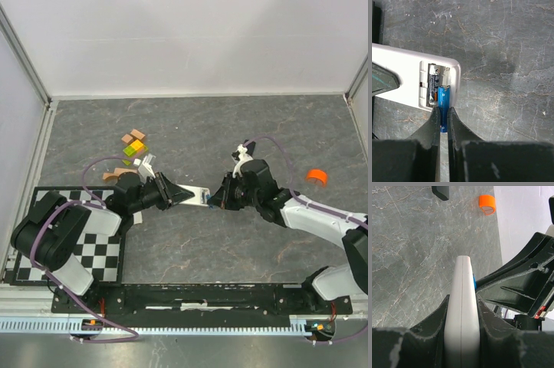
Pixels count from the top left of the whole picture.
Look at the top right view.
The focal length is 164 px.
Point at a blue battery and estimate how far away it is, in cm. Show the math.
Pixel: (444, 99)
Edge pixels: (443, 87), (443, 132)
Span in the image = 132 − 87 = 45 px
True span ≈ 3.8 cm
Distance from the camera = focal length × true span ÷ span in the image = 164 × 3.8 ÷ 45 = 13.8 cm
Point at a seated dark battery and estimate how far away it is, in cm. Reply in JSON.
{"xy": [434, 81], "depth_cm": 14.5}
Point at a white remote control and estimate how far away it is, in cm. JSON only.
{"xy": [397, 69], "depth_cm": 14.9}
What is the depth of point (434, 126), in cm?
9.7
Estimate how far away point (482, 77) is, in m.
0.206
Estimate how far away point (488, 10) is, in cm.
18.9
